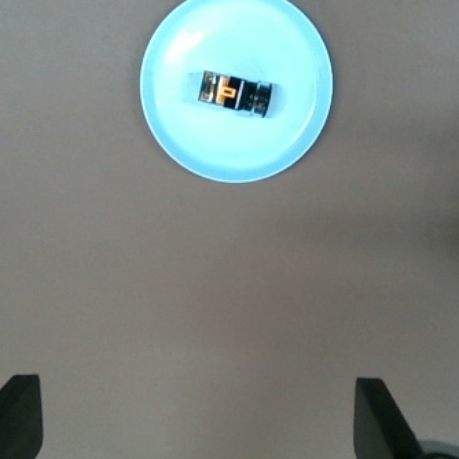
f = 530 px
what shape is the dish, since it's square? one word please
round
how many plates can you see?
just one
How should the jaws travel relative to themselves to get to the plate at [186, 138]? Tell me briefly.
That's 3.6cm left, 9.7cm up and 38.6cm forward.
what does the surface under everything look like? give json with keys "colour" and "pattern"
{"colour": "greyish brown", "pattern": "plain"}
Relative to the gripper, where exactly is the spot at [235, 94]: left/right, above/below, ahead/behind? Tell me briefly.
1.4cm right, 13.6cm up and 34.6cm forward, gripper frame.
